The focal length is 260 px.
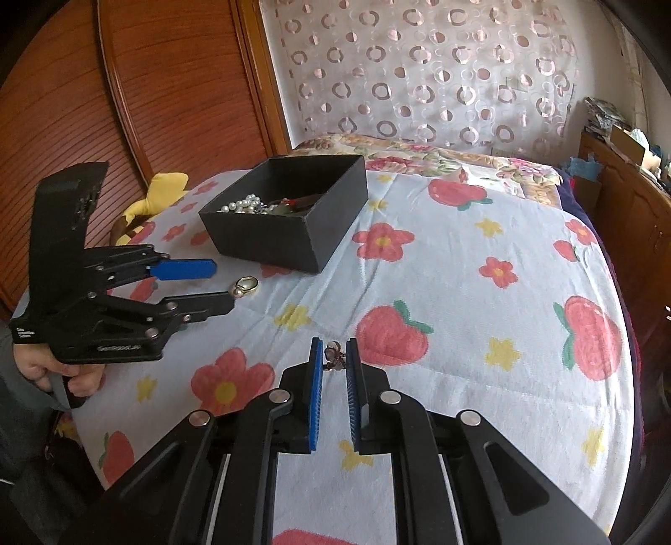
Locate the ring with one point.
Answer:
[245,287]

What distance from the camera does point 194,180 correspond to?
2.935 ft

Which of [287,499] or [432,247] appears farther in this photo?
[432,247]

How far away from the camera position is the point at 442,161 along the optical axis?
98.9 centimetres

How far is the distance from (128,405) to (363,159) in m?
0.318

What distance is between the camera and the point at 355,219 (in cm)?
26.3

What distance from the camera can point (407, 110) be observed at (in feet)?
5.135

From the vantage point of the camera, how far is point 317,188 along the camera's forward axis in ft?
0.932

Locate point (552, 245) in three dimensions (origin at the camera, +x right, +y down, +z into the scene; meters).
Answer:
(0.222, -0.037, 0.192)

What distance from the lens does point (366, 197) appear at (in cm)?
27.4

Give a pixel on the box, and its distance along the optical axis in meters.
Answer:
(289,221), 0.180 meters

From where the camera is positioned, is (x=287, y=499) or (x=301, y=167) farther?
(x=301, y=167)

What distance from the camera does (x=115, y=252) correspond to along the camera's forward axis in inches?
6.50

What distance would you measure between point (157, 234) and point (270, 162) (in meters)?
0.223

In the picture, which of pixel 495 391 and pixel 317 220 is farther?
pixel 317 220

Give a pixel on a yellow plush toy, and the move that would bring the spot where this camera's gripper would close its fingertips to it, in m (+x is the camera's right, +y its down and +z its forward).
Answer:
(159, 188), offset (-0.501, -0.305, 0.451)

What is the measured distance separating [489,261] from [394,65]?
76.14 inches

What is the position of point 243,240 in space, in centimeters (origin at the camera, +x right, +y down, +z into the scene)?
(-8.3, -3.8, 22.3)

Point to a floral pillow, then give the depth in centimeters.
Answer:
[419, 154], 107.4 centimeters

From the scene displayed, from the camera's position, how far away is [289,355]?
0.165 meters

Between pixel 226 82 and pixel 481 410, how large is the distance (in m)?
1.350

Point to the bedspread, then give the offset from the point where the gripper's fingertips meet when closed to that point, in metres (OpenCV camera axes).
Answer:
(461, 293), offset (0.094, -0.028, 0.047)
